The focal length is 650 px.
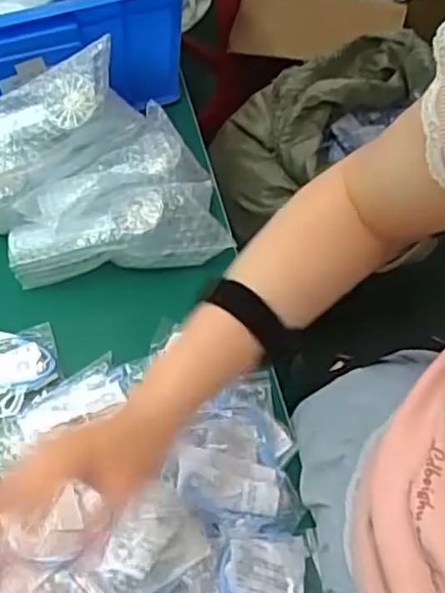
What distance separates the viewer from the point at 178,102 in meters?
0.739

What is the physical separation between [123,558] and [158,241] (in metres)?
0.276

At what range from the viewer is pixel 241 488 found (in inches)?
20.30

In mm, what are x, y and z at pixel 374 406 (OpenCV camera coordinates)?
(99, 74, 465)

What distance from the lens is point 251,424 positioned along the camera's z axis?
55.7 centimetres

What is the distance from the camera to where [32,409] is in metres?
0.549

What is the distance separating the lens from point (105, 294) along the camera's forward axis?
716 millimetres

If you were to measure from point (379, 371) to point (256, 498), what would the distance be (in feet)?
0.449

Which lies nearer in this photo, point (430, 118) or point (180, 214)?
point (430, 118)

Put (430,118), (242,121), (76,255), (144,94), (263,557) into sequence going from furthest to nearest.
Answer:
(242,121)
(144,94)
(76,255)
(263,557)
(430,118)

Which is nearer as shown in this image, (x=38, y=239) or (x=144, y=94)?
(x=38, y=239)

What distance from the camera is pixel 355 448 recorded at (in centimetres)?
46.1

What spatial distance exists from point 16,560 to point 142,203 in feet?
1.058

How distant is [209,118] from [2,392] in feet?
3.857

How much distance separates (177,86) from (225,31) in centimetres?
71.0

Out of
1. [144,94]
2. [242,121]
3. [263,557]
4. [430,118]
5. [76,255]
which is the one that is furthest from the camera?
[242,121]

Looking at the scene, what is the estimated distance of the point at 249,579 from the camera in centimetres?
48.0

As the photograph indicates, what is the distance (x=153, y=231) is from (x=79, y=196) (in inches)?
3.00

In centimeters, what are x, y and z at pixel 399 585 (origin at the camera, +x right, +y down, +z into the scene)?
(9.1, 15.3, 36.9)

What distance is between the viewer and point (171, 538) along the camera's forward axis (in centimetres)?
48.5

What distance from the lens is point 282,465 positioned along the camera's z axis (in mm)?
553

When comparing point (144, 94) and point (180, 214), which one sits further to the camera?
point (144, 94)

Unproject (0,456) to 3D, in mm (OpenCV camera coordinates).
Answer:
(-192, 136, 535)
